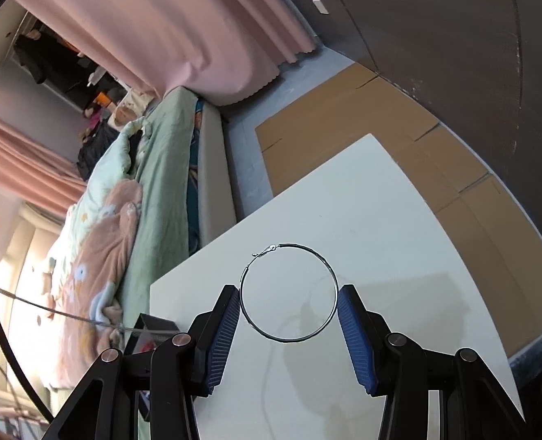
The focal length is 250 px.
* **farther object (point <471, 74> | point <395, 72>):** point <395, 72>
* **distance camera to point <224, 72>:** 128 centimeters
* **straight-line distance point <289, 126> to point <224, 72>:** 56 centimeters
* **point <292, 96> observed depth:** 128 centimeters
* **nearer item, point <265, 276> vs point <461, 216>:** point <265, 276>
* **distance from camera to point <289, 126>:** 116 centimeters
